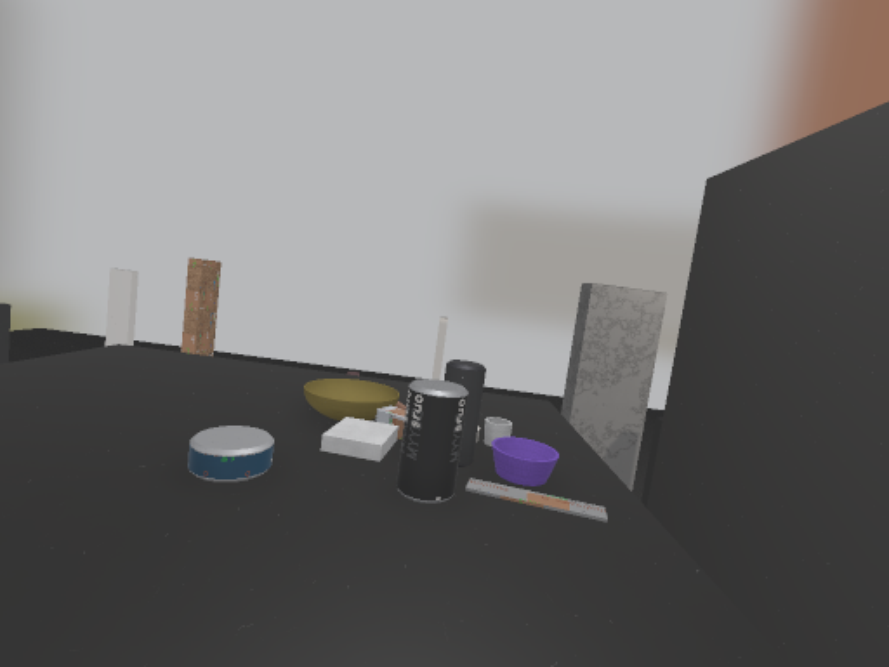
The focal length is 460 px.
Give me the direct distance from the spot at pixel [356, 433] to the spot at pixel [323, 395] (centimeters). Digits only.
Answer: 21.5
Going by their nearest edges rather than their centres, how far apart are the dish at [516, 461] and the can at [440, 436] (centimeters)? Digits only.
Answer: 7.3
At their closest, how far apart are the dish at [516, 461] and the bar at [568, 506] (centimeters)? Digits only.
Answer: 2.0
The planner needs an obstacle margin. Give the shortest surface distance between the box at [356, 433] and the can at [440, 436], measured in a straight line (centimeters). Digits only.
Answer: 5.7
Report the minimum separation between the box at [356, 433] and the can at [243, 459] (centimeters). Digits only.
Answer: 7.0
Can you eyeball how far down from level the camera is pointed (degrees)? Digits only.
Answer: 5
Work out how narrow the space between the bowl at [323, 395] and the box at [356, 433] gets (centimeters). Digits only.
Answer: 1.7
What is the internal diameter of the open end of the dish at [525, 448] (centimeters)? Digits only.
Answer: 8.0
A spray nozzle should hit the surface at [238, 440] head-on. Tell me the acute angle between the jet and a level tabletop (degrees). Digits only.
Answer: 90
